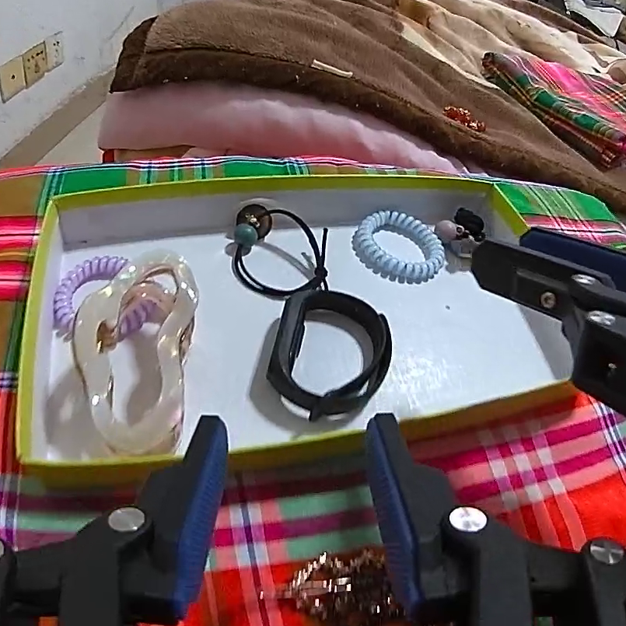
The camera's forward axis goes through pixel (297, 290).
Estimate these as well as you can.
Operator: Relative to the camera, what is the 3D location of the black wristband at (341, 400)? Give three values in inches along the axes x right, y down, z forward.
Robot: 0.8, 1.6, 7.7
